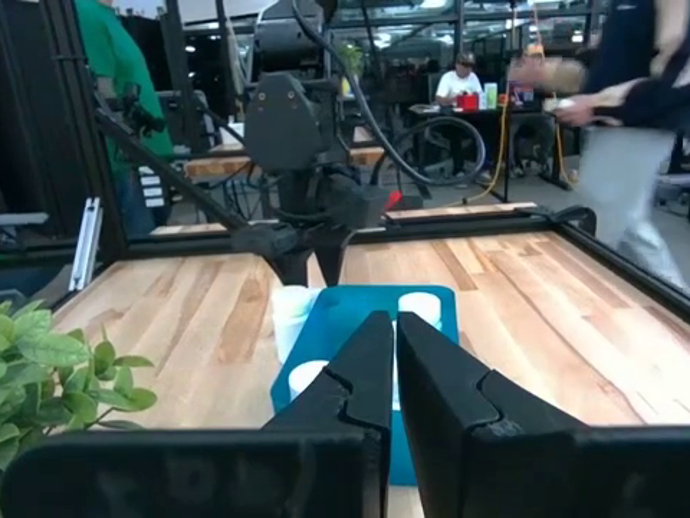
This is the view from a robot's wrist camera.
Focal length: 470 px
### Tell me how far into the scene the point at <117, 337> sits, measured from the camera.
53.2cm

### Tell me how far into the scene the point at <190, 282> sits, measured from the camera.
66.9cm

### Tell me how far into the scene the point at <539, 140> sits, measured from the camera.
442.7cm

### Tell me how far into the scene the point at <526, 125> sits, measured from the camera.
440.6cm

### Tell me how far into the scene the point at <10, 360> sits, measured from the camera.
21.2cm

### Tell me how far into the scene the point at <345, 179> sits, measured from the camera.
45.4cm

